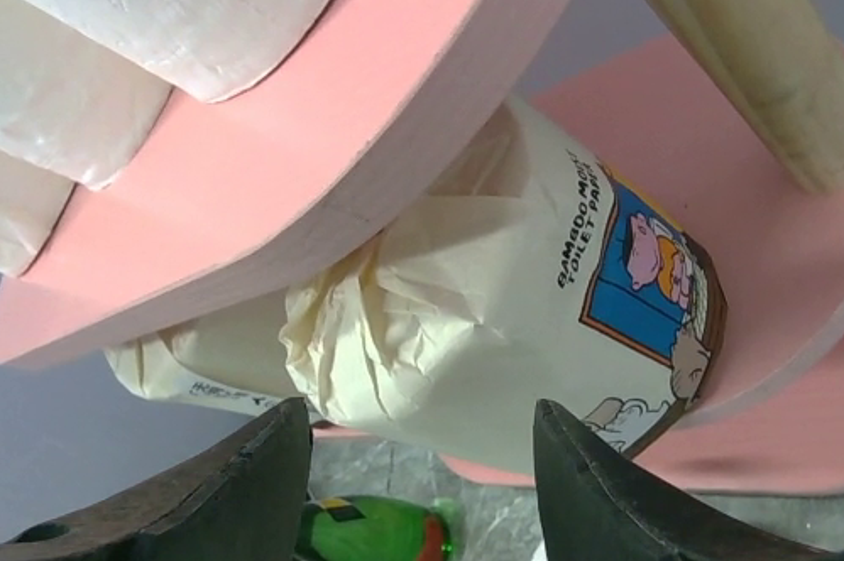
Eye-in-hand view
<question>Is the cream-beige paper towel roll located at 205,9 rightward of where the gripper currently is?</question>
<answer>no</answer>
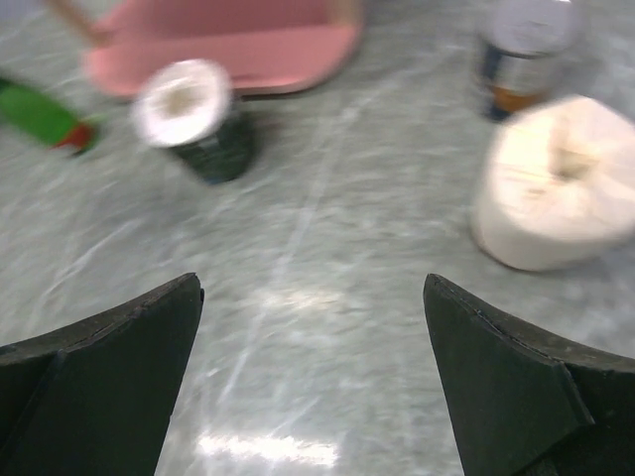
<question>Is the cream-beige paper towel roll located at 554,203 rightward of where the gripper currently is?</question>
<answer>yes</answer>
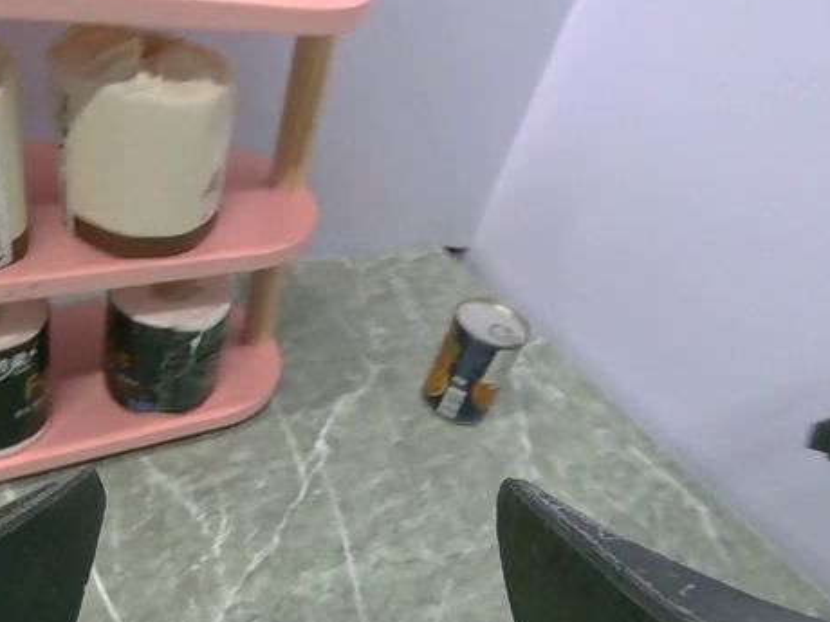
<question>Is the cream-beige paper towel roll located at 143,98 rightward of where the gripper currently is?</question>
<answer>no</answer>
